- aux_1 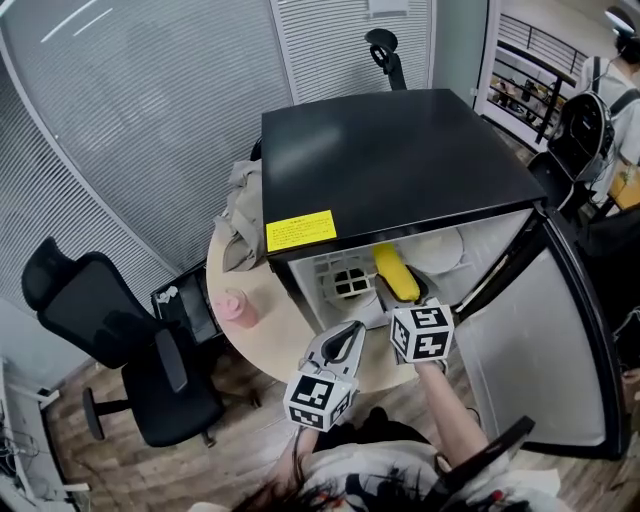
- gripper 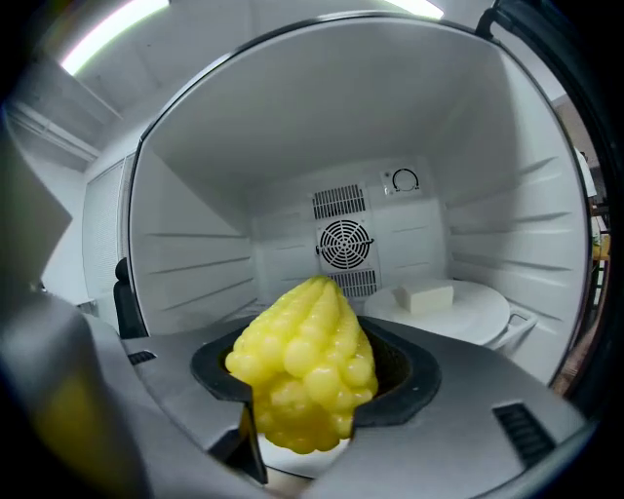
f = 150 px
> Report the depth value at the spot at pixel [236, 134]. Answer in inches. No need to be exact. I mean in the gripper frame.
5
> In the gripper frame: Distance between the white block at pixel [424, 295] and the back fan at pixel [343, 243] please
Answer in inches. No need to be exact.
5
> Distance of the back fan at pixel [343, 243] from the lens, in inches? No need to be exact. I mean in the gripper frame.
9
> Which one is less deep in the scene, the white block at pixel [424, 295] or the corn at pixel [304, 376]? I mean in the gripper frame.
corn
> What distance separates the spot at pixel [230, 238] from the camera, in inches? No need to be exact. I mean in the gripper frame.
9
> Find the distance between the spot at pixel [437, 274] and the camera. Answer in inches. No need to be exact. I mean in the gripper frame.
8
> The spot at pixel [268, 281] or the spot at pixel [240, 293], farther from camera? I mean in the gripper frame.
spot at pixel [268, 281]
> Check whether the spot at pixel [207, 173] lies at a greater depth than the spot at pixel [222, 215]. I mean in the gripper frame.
No
